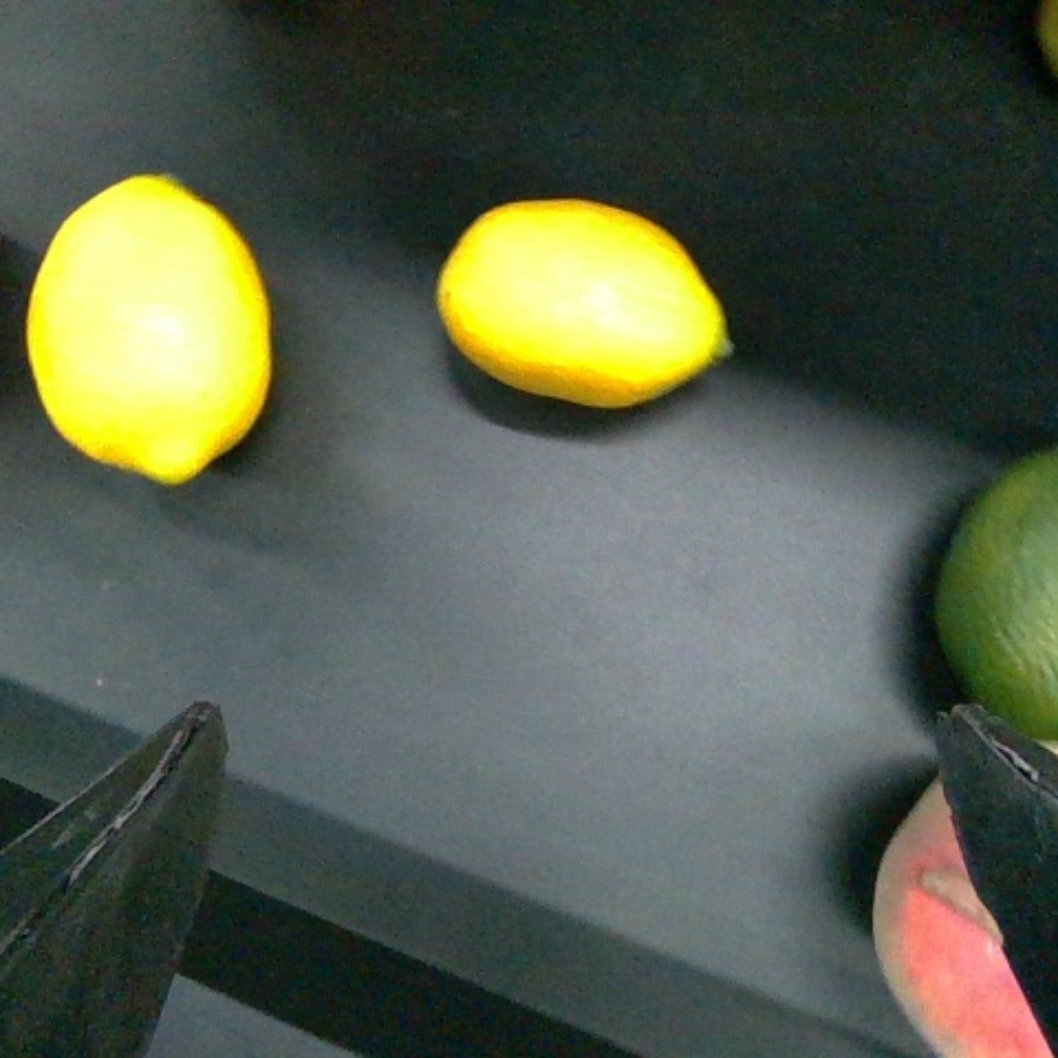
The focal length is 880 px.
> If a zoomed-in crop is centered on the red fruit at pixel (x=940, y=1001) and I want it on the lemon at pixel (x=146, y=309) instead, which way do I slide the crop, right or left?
left
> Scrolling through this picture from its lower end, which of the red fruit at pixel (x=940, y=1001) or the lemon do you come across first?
the red fruit
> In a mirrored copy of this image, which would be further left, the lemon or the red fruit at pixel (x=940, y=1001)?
the red fruit
